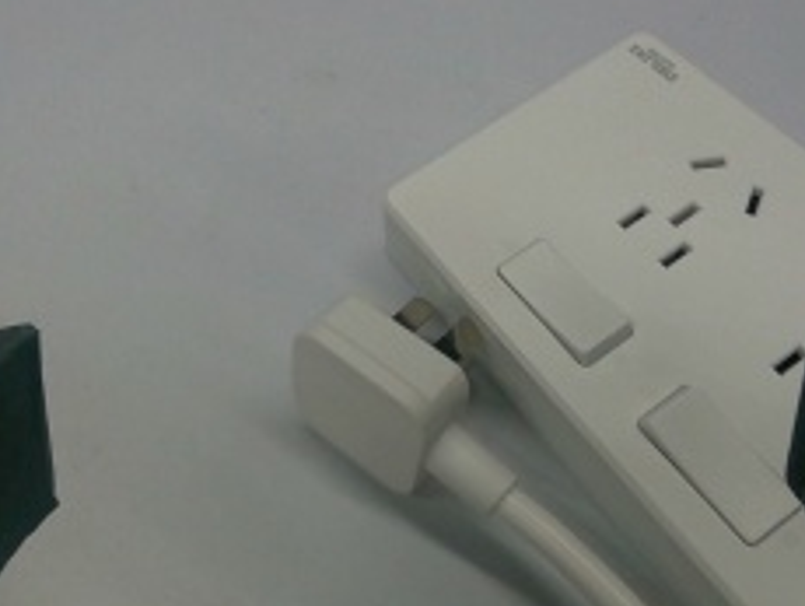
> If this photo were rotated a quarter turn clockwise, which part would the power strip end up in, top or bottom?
bottom
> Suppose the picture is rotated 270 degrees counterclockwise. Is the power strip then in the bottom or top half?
bottom
